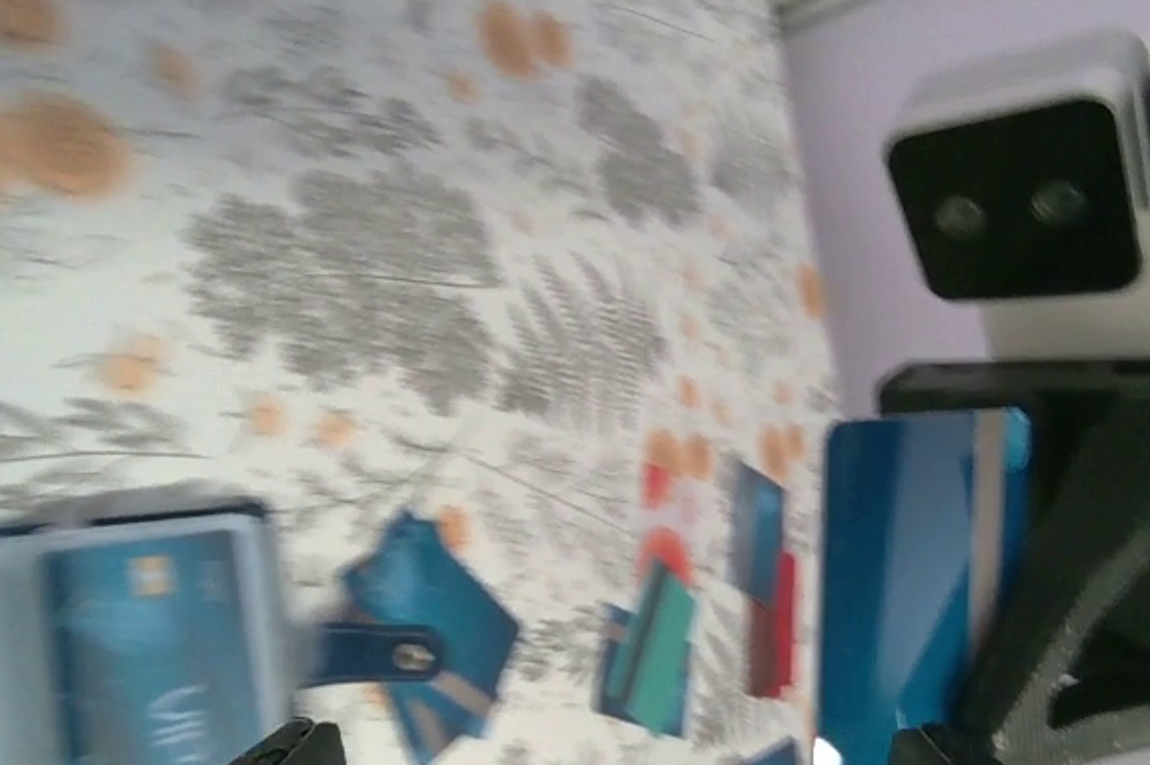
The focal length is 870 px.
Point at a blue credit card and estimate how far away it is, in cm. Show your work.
Pixel: (155, 669)
Edges: (64, 703), (250, 680)
Size in pixels = √((250 − 64)² + (703 − 680)²) = 187 px
Actual size ≈ 5.0 cm
Depth = focal length × actual size ÷ size in pixels = 870 × 5.0 ÷ 187 = 23.3 cm
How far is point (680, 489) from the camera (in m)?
0.509
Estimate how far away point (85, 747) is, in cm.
22.3
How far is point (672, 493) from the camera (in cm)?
50.0
